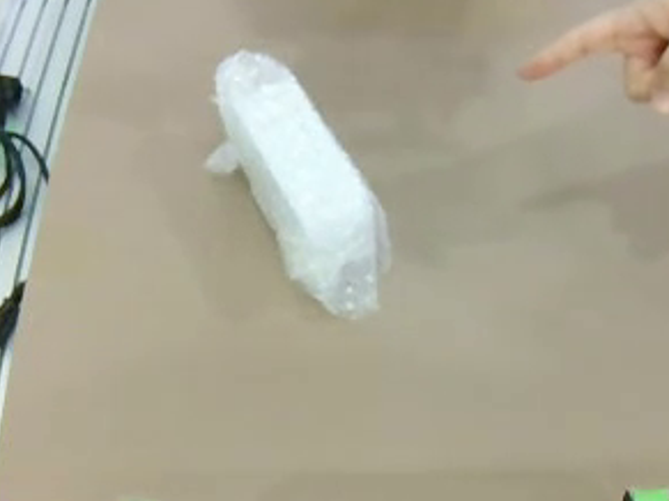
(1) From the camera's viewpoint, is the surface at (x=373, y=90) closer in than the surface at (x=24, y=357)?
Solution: no
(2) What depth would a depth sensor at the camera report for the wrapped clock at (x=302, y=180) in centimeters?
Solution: 54.2 centimetres
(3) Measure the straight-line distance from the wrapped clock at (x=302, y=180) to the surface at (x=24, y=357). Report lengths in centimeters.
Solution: 23.8 centimetres
